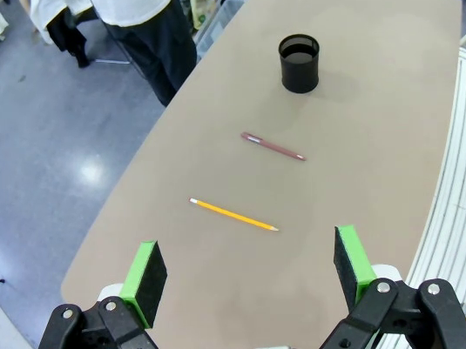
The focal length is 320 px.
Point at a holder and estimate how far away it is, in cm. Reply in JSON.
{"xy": [300, 63], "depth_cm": 58.5}
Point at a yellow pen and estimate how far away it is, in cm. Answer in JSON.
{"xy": [233, 214], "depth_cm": 58.1}
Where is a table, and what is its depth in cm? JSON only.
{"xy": [374, 156], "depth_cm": 58.4}
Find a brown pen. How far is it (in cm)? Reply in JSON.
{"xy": [272, 147], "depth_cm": 62.8}
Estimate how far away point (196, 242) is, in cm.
57.4
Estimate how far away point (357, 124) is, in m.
0.619
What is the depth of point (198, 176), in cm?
63.1
